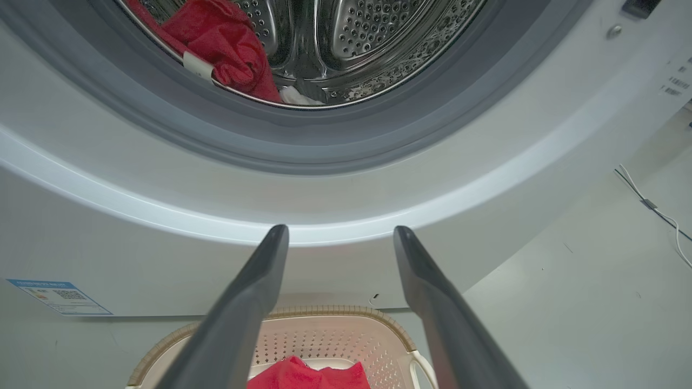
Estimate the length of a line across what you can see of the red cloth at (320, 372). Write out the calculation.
Actual size ≈ 13.8 cm
Edge pixels: (263, 372), (364, 372)
Size in the image = 364 − 263 = 101 px
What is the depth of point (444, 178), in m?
0.23
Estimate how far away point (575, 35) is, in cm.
15.1
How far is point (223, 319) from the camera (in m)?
0.07
